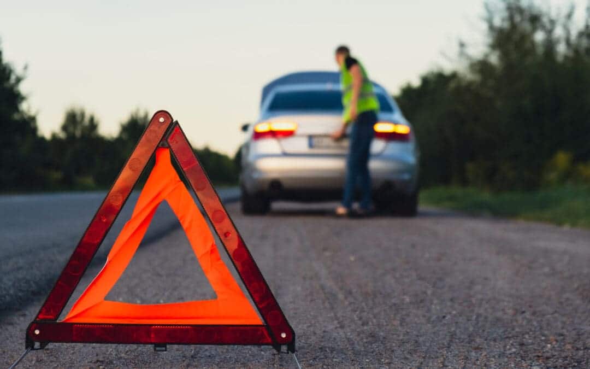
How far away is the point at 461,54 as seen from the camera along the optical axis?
31.5 meters

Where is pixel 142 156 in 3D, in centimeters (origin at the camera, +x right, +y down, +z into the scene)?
(-58, -11, 293)

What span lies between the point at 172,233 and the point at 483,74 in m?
24.3

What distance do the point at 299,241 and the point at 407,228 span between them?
5.85 ft

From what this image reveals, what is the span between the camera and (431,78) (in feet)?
254

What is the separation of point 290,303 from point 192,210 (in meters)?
1.64

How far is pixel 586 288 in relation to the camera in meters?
5.10

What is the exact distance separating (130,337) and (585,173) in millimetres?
19229

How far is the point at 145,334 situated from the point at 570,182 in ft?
62.7

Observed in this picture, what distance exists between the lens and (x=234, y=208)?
42.9 feet

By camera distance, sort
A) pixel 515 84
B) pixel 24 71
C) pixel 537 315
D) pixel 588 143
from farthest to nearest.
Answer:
pixel 24 71 > pixel 515 84 > pixel 588 143 > pixel 537 315

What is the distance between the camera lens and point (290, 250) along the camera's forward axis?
6.93 metres

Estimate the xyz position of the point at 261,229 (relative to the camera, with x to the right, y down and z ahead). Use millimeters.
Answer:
(-378, 511, 8656)

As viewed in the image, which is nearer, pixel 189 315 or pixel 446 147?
pixel 189 315

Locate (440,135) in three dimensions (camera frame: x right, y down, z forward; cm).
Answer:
(780, -263, 4119)

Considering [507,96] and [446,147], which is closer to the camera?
[507,96]

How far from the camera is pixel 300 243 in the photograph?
24.4 ft

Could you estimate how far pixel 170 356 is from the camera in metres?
3.32

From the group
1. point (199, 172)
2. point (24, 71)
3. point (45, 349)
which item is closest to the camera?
point (199, 172)

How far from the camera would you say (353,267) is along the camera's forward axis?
5898 millimetres

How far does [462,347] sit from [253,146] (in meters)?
6.49

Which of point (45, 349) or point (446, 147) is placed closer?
point (45, 349)

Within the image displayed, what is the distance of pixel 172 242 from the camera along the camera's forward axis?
7.57 metres
